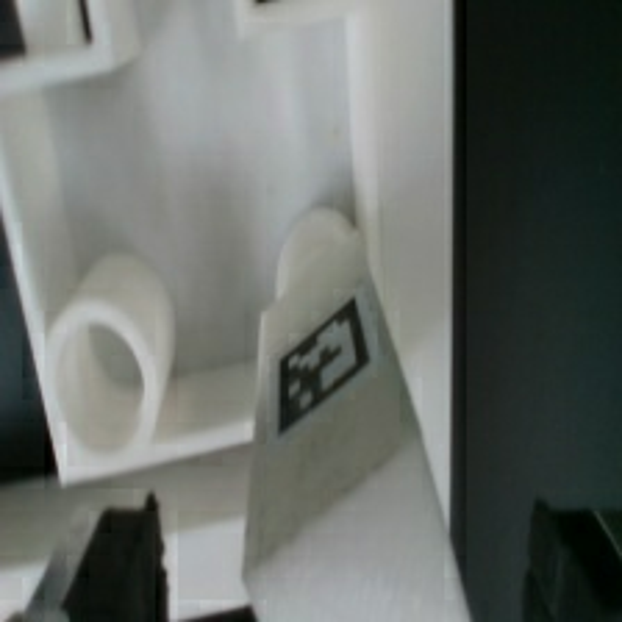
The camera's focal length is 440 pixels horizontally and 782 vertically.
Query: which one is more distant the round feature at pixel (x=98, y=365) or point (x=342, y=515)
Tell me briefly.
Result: The round feature at pixel (x=98, y=365).
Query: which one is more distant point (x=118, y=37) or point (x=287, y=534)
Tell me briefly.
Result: Point (x=118, y=37).
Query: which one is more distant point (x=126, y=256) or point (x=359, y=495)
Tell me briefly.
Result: Point (x=126, y=256).
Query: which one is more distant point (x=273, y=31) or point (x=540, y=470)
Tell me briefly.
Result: Point (x=540, y=470).
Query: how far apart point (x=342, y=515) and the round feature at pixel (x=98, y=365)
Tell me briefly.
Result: Close to 4.7 inches.
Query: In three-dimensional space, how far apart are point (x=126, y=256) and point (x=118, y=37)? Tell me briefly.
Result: 1.8 inches or so.
